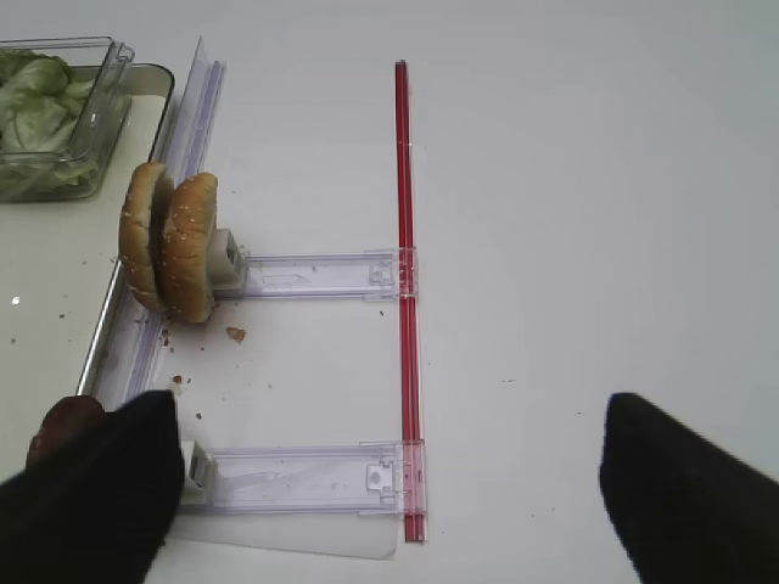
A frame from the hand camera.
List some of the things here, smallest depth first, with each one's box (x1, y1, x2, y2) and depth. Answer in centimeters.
brown round food: [26, 395, 108, 467], 27.5 cm
clear plastic rail: [179, 442, 426, 515], 32.5 cm
brown round food: [159, 173, 218, 324], 32.7 cm
brown round food: [118, 162, 174, 311], 32.8 cm
red strip: [396, 61, 425, 543], 35.1 cm
clear plastic rail: [215, 249, 416, 301], 40.2 cm
metal tray: [0, 64, 174, 474], 41.2 cm
clear plastic container: [0, 38, 134, 202], 43.5 cm
green lettuce: [0, 50, 100, 193], 44.3 cm

